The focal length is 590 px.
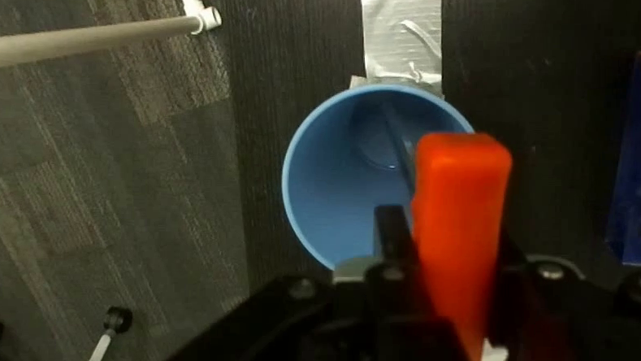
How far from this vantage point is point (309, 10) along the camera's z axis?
37.2 centimetres

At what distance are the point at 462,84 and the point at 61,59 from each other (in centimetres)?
129.7

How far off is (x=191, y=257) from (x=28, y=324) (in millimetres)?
569

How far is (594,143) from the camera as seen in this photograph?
369 mm

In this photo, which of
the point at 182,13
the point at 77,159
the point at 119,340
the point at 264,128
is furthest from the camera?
the point at 119,340

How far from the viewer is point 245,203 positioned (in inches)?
16.29

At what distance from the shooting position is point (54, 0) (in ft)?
4.584

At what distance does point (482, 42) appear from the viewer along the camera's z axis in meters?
0.363

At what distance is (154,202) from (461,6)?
4.181ft

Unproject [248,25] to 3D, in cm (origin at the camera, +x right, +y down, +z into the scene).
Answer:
(-4.5, -9.6, 38.0)

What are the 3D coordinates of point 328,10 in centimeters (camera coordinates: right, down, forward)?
(0.5, -10.4, 37.0)

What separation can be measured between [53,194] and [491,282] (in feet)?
5.236

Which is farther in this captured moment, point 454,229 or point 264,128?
point 264,128

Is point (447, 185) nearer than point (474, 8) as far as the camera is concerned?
Yes

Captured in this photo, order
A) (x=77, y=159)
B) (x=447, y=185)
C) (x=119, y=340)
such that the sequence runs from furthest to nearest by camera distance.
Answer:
(x=119, y=340) → (x=77, y=159) → (x=447, y=185)

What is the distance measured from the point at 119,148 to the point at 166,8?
1.187 feet

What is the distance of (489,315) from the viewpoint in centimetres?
14.9

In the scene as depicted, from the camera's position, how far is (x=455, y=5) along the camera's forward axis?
14.16 inches

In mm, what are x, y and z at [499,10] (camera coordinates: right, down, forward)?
(107, -101, 356)

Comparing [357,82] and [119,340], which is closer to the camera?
[357,82]

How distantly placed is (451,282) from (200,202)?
4.581ft

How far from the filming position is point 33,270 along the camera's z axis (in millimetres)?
1650

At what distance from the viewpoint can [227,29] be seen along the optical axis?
1.257ft
